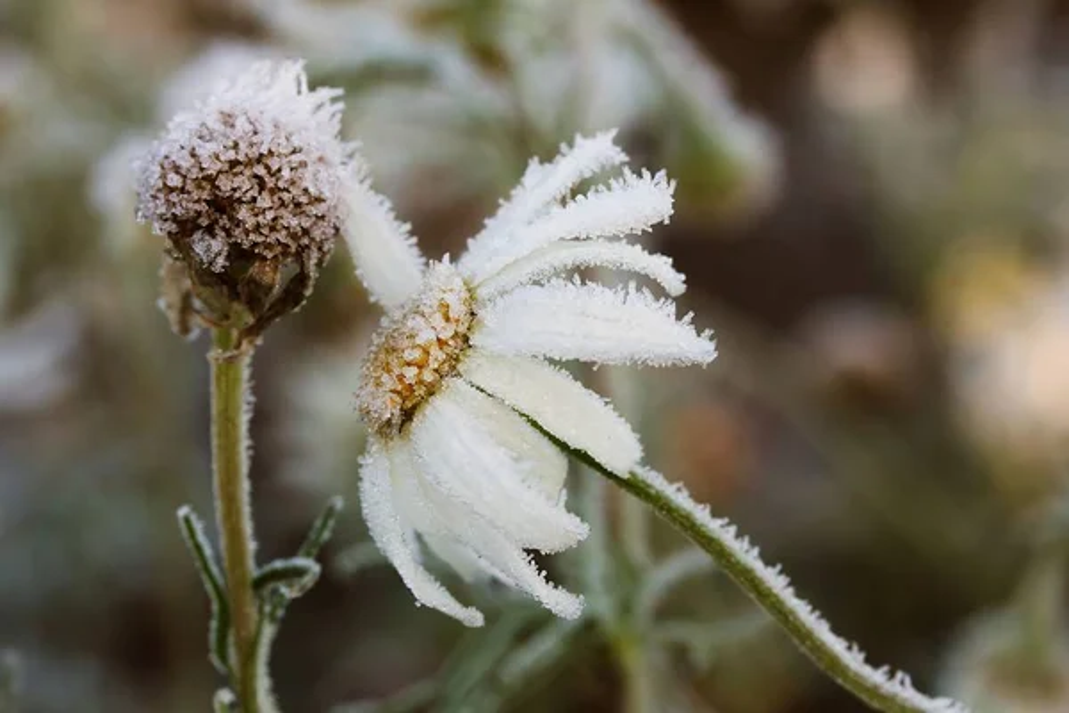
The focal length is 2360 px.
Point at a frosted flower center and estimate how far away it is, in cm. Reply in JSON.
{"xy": [416, 352], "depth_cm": 18.6}
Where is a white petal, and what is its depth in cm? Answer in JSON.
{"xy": [590, 327], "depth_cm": 17.9}
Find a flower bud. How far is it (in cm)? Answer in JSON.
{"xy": [248, 196], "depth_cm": 18.1}
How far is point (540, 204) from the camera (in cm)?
18.6
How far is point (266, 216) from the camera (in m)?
0.18
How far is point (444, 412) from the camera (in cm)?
18.1
